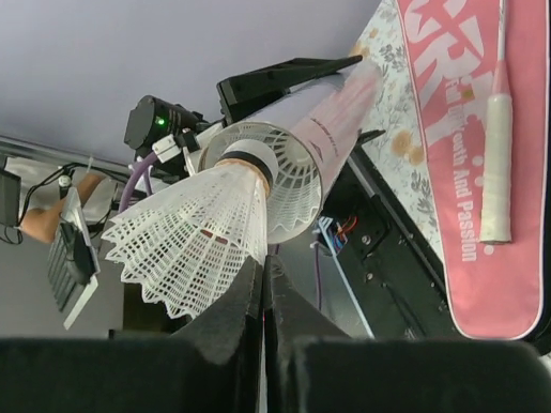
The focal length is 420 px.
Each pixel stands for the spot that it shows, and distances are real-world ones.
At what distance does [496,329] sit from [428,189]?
0.664 feet

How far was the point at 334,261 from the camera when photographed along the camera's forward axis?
697 mm

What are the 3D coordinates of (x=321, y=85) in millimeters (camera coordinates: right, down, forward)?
(38, -100, 345)

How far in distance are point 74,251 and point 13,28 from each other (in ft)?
1.267

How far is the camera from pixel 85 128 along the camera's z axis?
81.3 centimetres

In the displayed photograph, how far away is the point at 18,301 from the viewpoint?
6.848ft

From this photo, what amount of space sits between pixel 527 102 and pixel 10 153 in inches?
33.45

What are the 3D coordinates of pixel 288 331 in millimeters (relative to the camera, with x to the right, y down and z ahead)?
(2, 23, 77)

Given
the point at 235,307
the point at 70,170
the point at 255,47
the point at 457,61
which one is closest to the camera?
the point at 235,307

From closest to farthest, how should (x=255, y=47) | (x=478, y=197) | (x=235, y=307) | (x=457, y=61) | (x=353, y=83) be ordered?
(x=235, y=307) → (x=353, y=83) → (x=478, y=197) → (x=457, y=61) → (x=255, y=47)

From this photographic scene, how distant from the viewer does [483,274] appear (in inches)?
17.69

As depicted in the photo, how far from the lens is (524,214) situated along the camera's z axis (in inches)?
16.79

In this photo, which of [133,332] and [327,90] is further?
[133,332]

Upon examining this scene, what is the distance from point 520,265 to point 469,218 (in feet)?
0.249

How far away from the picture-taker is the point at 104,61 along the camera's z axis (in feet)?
2.412

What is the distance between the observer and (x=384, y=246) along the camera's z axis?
60.4 cm

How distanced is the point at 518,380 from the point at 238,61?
826mm

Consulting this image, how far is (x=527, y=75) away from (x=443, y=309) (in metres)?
0.279

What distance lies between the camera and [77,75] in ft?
2.427

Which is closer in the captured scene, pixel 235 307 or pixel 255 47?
pixel 235 307

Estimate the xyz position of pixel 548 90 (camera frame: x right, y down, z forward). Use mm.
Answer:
(280, -119, 430)

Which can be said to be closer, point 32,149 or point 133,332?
point 32,149

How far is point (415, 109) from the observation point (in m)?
0.610
